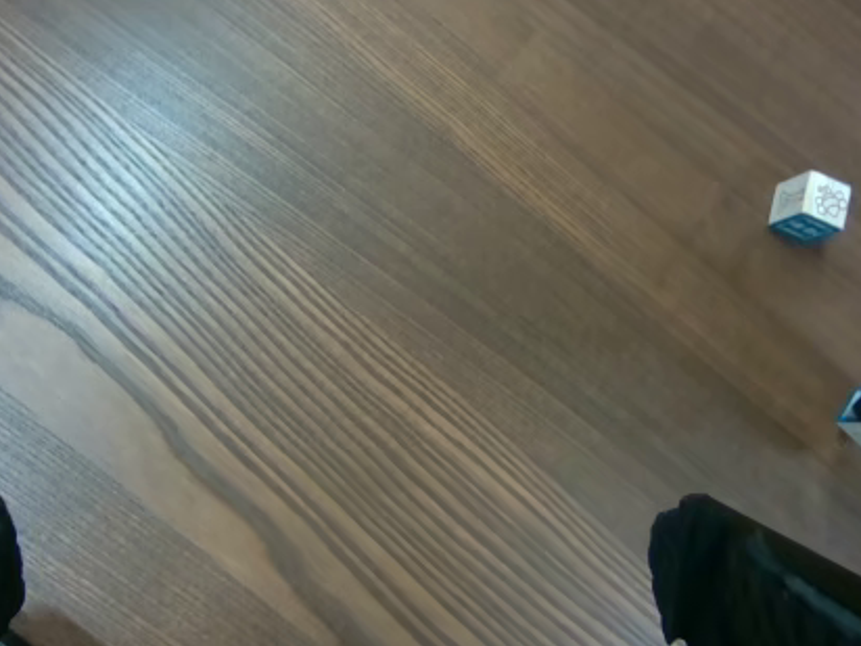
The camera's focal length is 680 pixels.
Q1. how much further does the gripper need to advance to be level with the baseball cube at (811, 199)
(1) 19.6 cm (2) 32.9 cm
A1. 2

Q2. side-to-side offset of the baseball cube at (811, 199) from fingertips
(1) 28.7 cm to the left (2) 28.7 cm to the right
A2. 2

